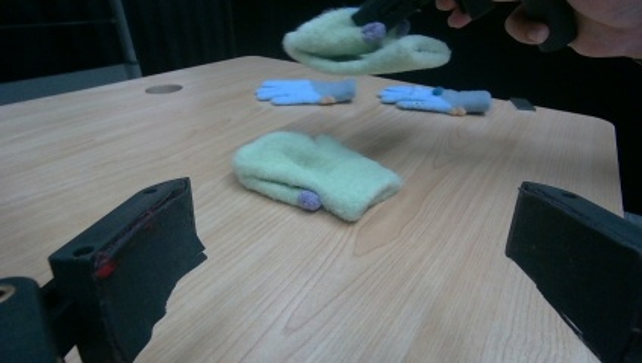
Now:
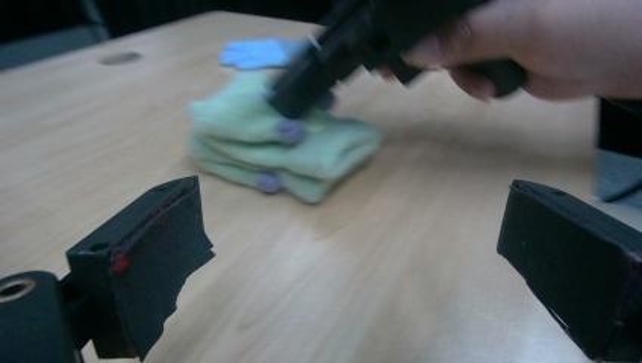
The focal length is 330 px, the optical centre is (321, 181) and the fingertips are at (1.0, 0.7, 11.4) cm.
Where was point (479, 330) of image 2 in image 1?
[526, 350]
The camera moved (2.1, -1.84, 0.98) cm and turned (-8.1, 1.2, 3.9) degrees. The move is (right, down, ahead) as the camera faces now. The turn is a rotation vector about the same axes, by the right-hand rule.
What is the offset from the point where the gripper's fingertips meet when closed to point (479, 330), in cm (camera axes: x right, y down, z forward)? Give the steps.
Same point in image 1: (526, 350)
Lens distortion: small
Without the rotation = (526, 350) rotated by (8.1, -1.2, -3.9) degrees = (514, 280)
Parallax in y = 280 - 330 = -50 px
Pixels from centre = 280 - 181 = 99 px
Depth = (focal length × move down - pixels from centre × move ahead) / parallax = (330 × (-1.84) - 99 × 0.98) / (-50) = (-607.2 - 97.02) / (-50) = -704.22 / (-50) = 14.1 cm
Right of the camera = (x - centre x) × depth / focal length = (479 - 321) × 14.1 / 330 = 6.8 cm
Down from the camera = (y - centre y) × depth / focal length = (330 - 181) × 14.1 / 330 = 6.4 cm
Offset = (right, down, depth) - fingertips = (6.8, 6.4, 14.1) - (1.0, 0.7, 11.4) = (5.8, 5.7, 2.7) cm
Would closing now pinch that exact spot? no
